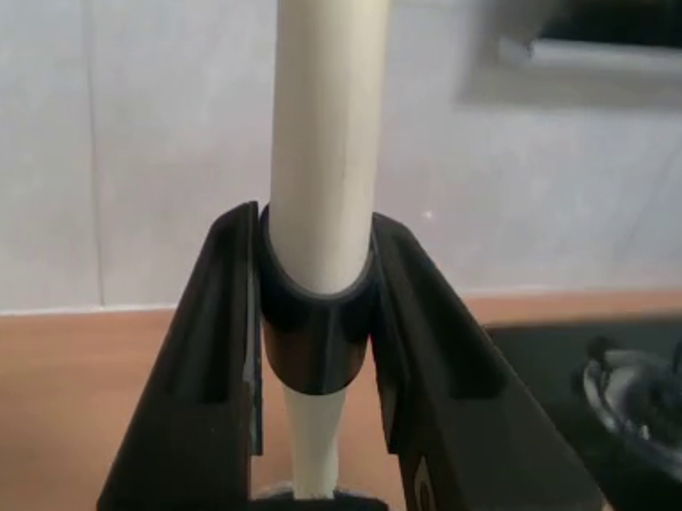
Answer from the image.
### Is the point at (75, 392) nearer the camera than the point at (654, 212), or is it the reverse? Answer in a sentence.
In this photo, of the point at (75, 392) and the point at (654, 212), the one closer to the camera is the point at (75, 392).

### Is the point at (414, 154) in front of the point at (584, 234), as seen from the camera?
yes

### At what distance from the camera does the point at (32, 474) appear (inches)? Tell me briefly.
The depth of the point at (32, 474) is 20.0 inches.

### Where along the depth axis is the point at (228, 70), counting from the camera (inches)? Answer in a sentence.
Looking through the camera, the point at (228, 70) is about 25.2 inches away.

